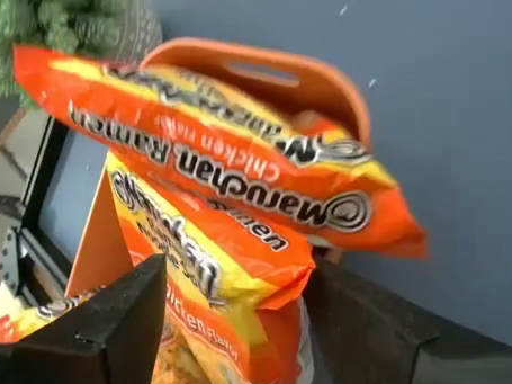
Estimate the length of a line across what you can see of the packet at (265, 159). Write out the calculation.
Real size ≈ 14.0 cm
Edge pixels: (15, 62), (412, 217)
Size in pixels = √((412 − 15)² + (217 − 62)²) = 426 px
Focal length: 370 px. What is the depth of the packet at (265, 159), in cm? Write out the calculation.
Distance from the camera = focal length × real size ÷ size in pixels = 370 × 14.0 ÷ 426 = 12.2 cm
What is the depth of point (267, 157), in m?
0.115
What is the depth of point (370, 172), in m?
0.109
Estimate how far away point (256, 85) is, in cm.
18.5
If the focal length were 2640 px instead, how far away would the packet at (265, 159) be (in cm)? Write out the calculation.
Distance from the camera = focal length × real size ÷ size in pixels = 2640 × 14.0 ÷ 426 = 86.8 cm
